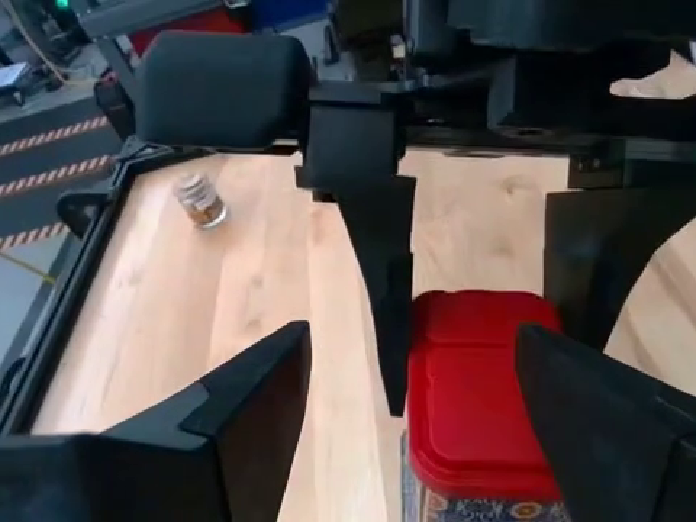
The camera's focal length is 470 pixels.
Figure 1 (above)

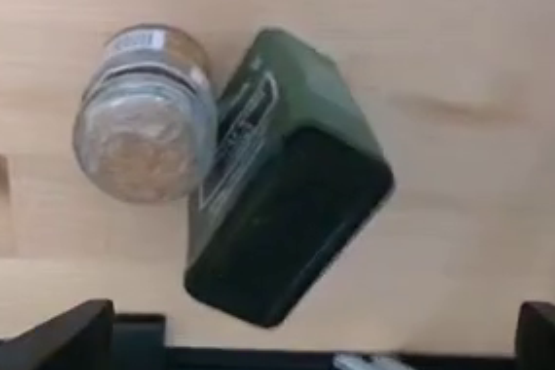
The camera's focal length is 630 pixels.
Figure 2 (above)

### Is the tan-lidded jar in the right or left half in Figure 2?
left

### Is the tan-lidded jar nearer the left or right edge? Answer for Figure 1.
left

